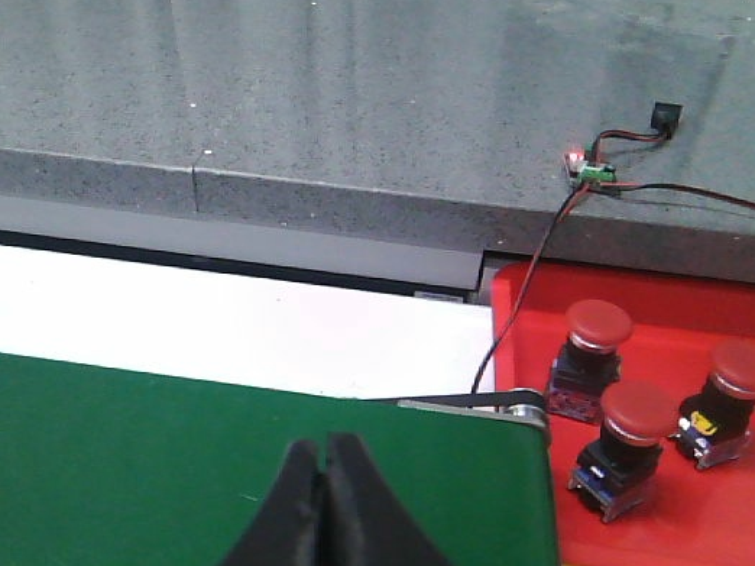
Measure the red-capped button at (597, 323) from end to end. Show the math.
Real size ≈ 3.7 cm
Edge pixels: (567, 321), (633, 327)
Apparent size = √((633 - 567)² + (327 - 321)²) = 66 px
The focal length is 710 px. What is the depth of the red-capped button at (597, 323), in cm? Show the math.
Depth = focal length · real size / apparent size = 710 · 3.7 / 66 = 39.8 cm
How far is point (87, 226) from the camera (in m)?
0.586
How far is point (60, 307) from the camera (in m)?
0.542
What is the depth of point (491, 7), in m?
0.835
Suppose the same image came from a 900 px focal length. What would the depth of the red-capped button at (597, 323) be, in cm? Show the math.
Depth = focal length · real size / apparent size = 900 · 3.7 / 66 = 50.5 cm
